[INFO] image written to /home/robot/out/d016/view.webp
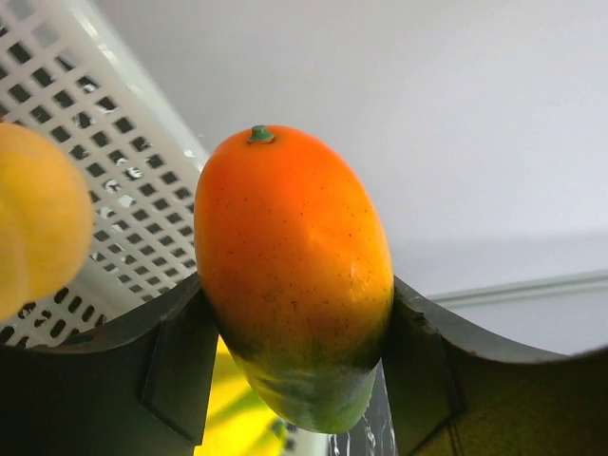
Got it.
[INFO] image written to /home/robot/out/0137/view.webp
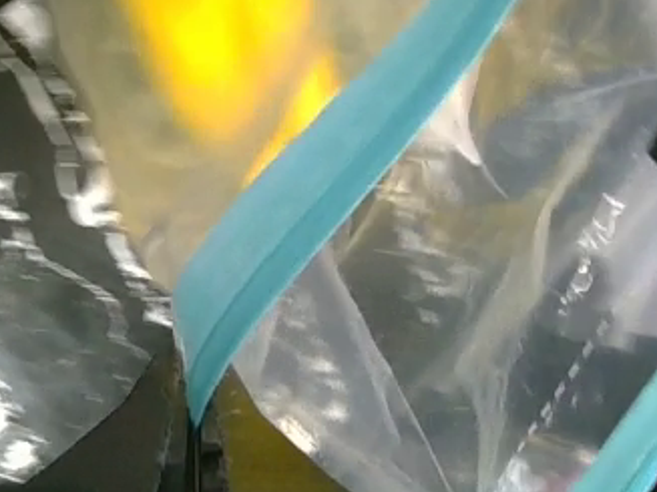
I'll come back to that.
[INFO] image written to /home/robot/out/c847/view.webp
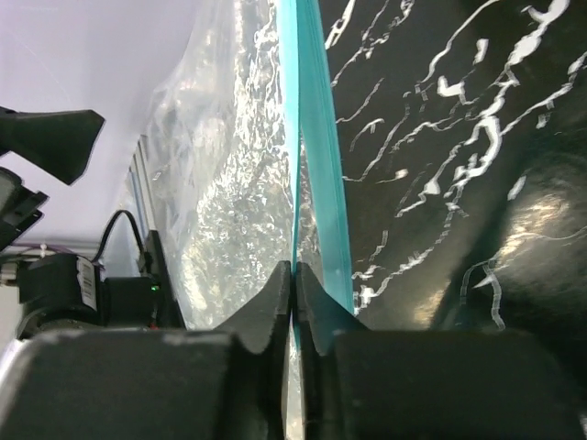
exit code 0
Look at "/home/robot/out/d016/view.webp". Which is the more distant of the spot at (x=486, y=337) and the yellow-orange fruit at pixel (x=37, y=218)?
The more distant is the yellow-orange fruit at pixel (x=37, y=218).
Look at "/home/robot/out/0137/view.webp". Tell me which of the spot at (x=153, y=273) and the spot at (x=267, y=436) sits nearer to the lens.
It's the spot at (x=267, y=436).
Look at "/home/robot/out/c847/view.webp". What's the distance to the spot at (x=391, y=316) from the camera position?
Looks like 19.2 cm.
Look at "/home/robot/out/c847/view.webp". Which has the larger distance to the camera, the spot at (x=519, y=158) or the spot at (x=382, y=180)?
The spot at (x=382, y=180) is deeper.
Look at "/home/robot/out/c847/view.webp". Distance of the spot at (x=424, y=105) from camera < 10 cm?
No.
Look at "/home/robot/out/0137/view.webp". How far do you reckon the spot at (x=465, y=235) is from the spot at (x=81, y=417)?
Somewhere around 25.8 cm.
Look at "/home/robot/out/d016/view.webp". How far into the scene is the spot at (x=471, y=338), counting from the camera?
About 8.0 cm from the camera.
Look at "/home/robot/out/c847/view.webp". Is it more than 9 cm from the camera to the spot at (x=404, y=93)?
Yes.
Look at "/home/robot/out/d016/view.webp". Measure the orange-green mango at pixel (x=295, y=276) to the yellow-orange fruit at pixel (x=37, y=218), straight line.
Approximately 10.2 cm.
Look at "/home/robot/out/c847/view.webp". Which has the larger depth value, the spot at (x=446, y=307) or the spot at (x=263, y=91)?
The spot at (x=263, y=91) lies farther out.
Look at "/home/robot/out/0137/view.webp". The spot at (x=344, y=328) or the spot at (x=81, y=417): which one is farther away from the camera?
The spot at (x=344, y=328).
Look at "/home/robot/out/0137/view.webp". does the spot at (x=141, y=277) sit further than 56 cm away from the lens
No.
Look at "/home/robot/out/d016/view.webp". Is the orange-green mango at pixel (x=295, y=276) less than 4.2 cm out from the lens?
No.
